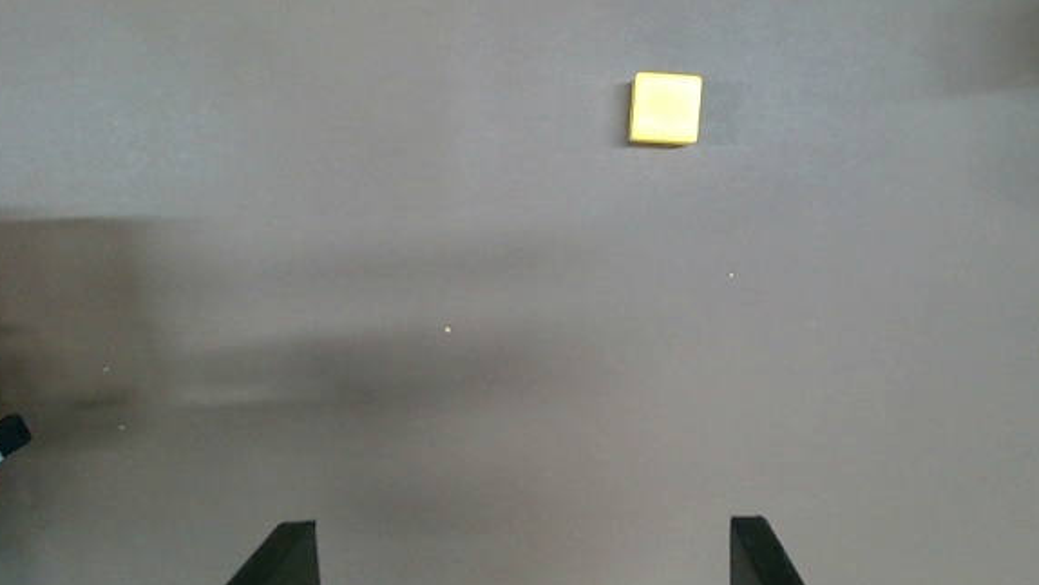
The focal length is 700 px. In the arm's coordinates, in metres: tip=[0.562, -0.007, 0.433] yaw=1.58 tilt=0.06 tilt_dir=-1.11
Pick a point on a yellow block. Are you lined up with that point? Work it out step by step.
Yellow block: at (665, 100)
Where the gripper would land: (582, 273)
Error right in the image: about 0.066 m
Error up in the image: about 0.137 m
Image right, in the arm's axes = (cos(yaw), sin(yaw)) = (cos(1.58), sin(1.58)) = (-0.009, 1.000)
Image up, in the arm's axes = (-sin(yaw), cos(yaw)) = (-1.000, -0.009)
Move = error right * image right + error up * image up = 0.066 * (-0.009, 1.000) + 0.137 * (-1.000, -0.009) = (-0.138, 0.065) m
New position = tip + move = (0.562, -0.007) + (-0.138, 0.065) = (0.424, 0.058) m
Distance to move = sqrt((-0.138)^2 + 0.065^2) = 0.153 m
Lined up (within 0.02 m)? 0.153 >= 0.02, so no
